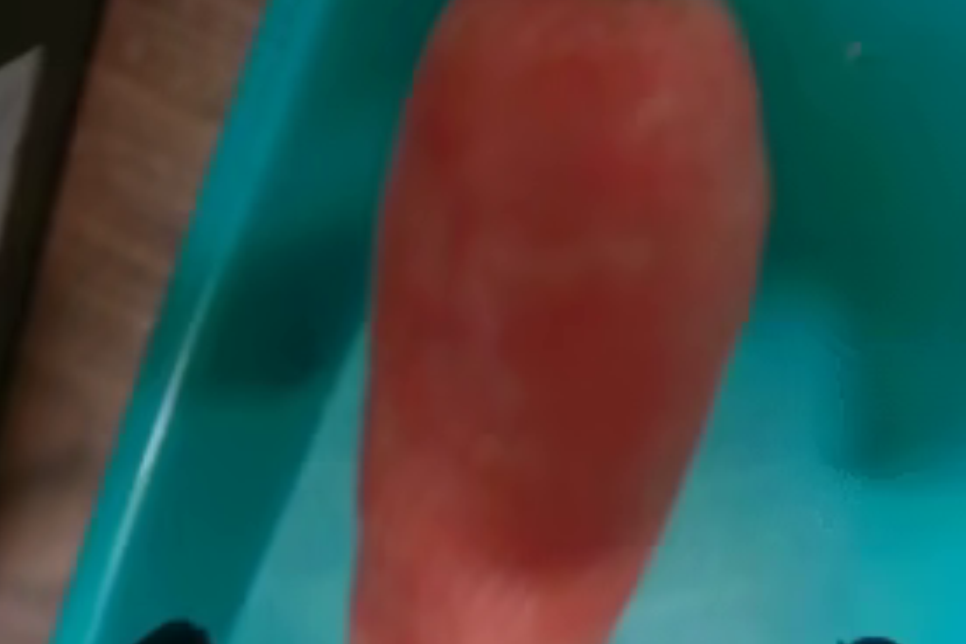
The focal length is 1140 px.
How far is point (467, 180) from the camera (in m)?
0.08
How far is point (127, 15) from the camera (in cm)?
11.6
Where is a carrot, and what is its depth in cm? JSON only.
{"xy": [575, 180], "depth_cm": 7.8}
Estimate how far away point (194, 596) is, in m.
0.13
